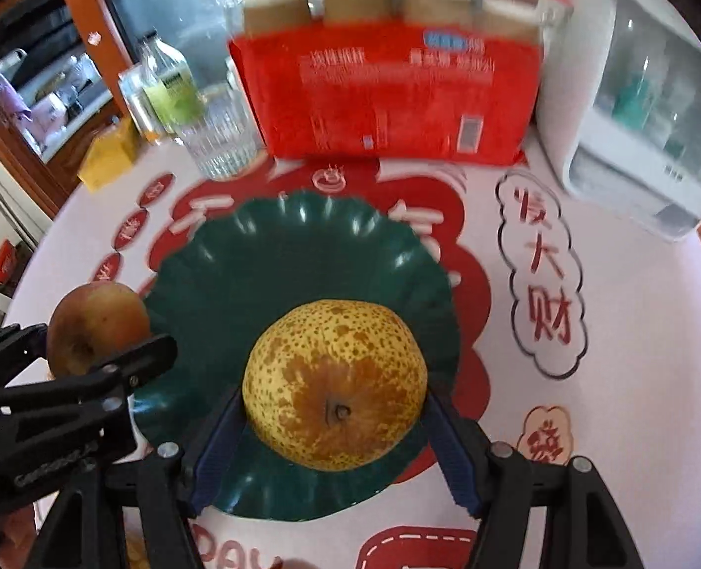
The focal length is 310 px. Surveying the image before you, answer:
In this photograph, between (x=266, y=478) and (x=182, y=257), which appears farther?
(x=182, y=257)

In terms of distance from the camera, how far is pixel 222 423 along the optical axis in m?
0.086

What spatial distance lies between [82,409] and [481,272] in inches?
10.08

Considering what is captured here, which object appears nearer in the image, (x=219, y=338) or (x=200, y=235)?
(x=219, y=338)

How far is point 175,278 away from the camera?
222 mm

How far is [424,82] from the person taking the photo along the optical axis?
0.212 metres

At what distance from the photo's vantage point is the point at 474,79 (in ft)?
0.659

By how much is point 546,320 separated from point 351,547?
8.44 inches

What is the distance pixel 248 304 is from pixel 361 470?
141 mm

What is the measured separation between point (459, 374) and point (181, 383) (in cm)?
19.7

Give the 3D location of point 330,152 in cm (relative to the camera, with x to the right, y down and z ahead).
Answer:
(-1.9, -13.8, 29.4)

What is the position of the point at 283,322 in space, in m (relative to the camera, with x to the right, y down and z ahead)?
(-0.024, 0.014, 0.108)

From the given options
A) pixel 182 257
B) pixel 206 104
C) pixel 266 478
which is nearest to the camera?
pixel 266 478

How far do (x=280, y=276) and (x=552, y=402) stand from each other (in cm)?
22.5

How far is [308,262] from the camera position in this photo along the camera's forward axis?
0.230 metres

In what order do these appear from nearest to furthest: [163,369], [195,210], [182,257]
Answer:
[163,369] → [182,257] → [195,210]

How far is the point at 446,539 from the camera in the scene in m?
0.132

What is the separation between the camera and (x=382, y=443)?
9.6cm

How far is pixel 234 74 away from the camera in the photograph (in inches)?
12.54

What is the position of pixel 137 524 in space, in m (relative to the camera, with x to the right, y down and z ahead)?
(-0.167, 0.186, 0.135)

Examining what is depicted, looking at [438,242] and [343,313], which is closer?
[343,313]

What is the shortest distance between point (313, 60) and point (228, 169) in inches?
6.63

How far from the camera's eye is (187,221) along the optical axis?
28.7 cm
